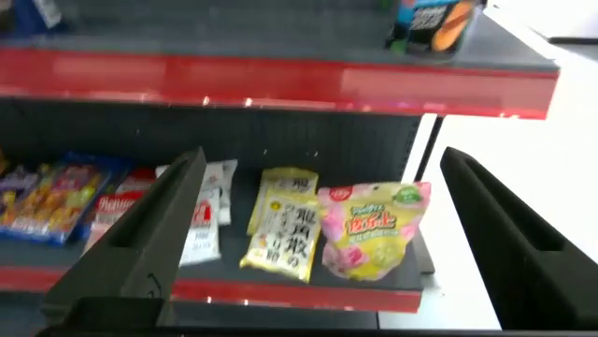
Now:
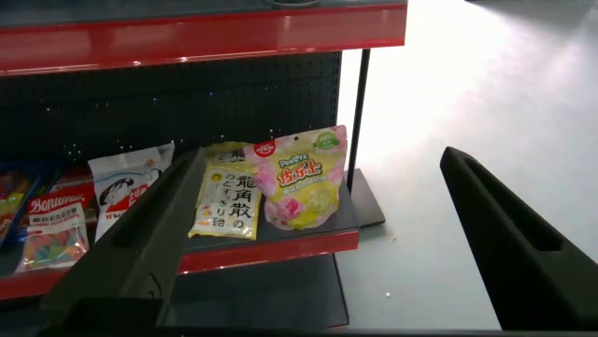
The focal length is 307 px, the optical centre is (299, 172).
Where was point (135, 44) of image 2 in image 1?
[250, 84]
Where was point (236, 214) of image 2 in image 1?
[292, 251]
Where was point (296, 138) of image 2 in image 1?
[376, 187]
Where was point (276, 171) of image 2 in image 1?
[346, 217]
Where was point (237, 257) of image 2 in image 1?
[286, 297]
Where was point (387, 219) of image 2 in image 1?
[436, 271]
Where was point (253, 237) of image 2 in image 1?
[306, 279]
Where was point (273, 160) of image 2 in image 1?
[345, 206]
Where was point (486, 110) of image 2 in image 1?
[564, 170]
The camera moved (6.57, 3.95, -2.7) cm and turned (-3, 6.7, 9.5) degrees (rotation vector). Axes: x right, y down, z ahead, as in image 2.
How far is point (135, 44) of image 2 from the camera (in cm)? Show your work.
Match in image 1: (250, 84)
Lens distortion: small
Corrected for the turn = (250, 84) rotated by (3, -6.7, -9.5) degrees = (195, 76)
Parallax in x = 195 − 135 = 60 px
Pixels from centre = 195 − 299 = -104 px
Depth = (focal length × move right − pixels from centre × move ahead) ÷ parallax = (307 × 6.57 − (-104) × (-2.7)) ÷ 60 = (2016.99 − 280.8) ÷ 60 = 1736.19 ÷ 60 = 28.9 cm
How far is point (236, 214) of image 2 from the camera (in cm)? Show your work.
Match in image 1: (292, 251)
Lens distortion: small
Corrected for the turn = (292, 251) rotated by (3, -6.7, -9.5) degrees = (268, 238)
Parallax in x = 268 − 236 = 32 px
Pixels from centre = 268 − 299 = -31 px
Depth = (focal length × move right − pixels from centre × move ahead) ÷ parallax = (307 × 6.57 − (-31) × (-2.7)) ÷ 32 = (2016.99 − 83.7) ÷ 32 = 1933.29 ÷ 32 = 60.4 cm
